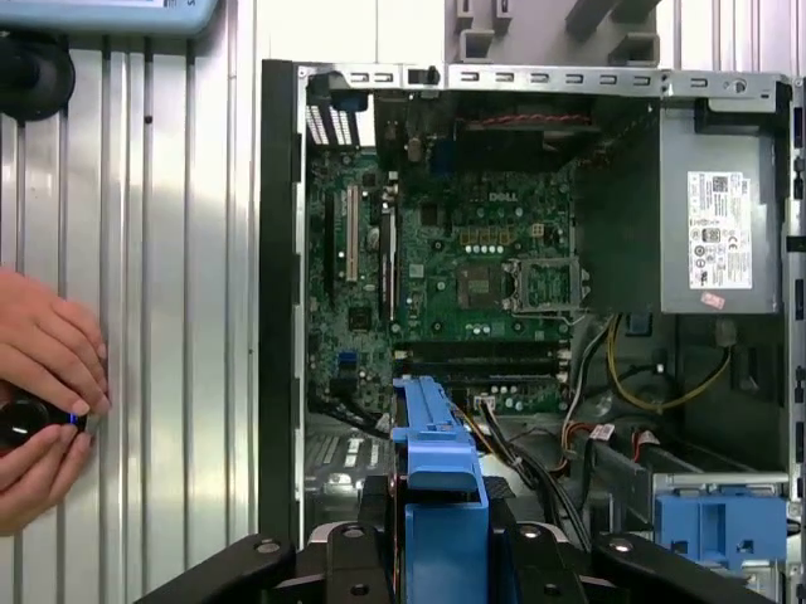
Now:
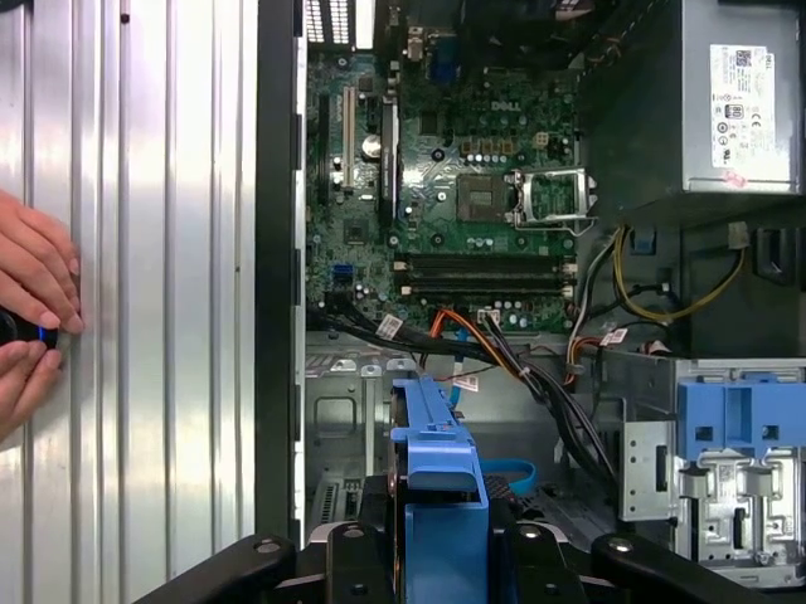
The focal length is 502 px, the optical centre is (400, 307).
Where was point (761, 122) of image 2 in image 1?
[737, 245]
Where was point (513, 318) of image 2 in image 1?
[509, 402]
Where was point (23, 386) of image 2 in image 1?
[57, 469]
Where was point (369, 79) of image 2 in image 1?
[372, 175]
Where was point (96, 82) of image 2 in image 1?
[122, 180]
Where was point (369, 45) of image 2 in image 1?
[372, 143]
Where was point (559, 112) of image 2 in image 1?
[555, 201]
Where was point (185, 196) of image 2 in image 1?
[202, 286]
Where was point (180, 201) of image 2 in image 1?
[198, 290]
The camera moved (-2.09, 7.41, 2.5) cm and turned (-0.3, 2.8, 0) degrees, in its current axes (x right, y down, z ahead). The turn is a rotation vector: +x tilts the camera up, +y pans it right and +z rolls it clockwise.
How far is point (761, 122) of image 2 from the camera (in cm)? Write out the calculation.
Match in image 1: (737, 245)
Lens distortion: small
Without the rotation = (737, 245) rotated by (0.3, -2.8, 0) degrees = (703, 244)
Disparity in y = 244 - 122 = 122 px
Pixels from centre = 244 - 307 = -63 px
Depth = (focal length * move down - pixels from centre * move ahead) / disparity = (502 * 7.41 - (-63) * 2.5) / 122 = (3719.82 - (-157.5)) / 122 = 3877.32 / 122 = 31.8 cm
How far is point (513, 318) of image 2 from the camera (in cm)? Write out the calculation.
Match in image 1: (509, 402)
Lens distortion: small
Without the rotation = (509, 402) rotated by (0.3, -2.8, 0) degrees = (483, 398)
Disparity in y = 398 - 318 = 80 px
Pixels from centre = 398 - 307 = 91 px
Depth = (focal length * move down - pixels from centre * move ahead) / disparity = (502 * 7.41 - 91 * 2.5) / 80 = (3719.82 - 227.5) / 80 = 3492.32 / 80 = 43.7 cm
